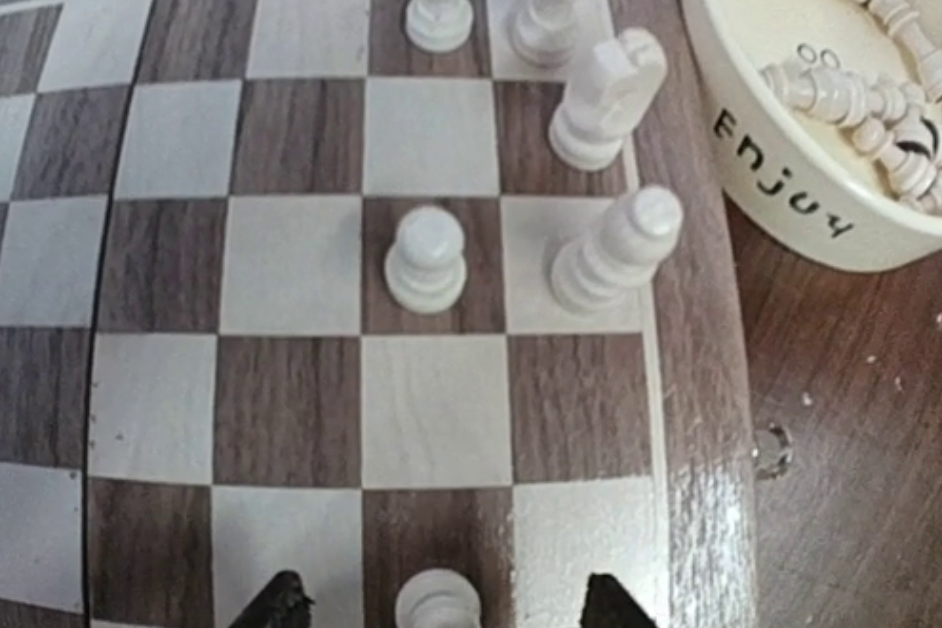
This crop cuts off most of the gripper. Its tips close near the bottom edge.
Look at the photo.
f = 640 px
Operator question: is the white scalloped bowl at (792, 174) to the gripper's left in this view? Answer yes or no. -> No.
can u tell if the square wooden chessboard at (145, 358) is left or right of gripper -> I'm going with left.
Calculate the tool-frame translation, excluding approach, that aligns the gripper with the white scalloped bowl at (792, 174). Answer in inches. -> Move 3.4 inches right and 2.0 inches up.
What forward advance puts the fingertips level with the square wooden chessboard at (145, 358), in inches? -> It's 1.6 inches.
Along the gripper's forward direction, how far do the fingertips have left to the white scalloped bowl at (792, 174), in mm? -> About 78 millimetres, forward only.
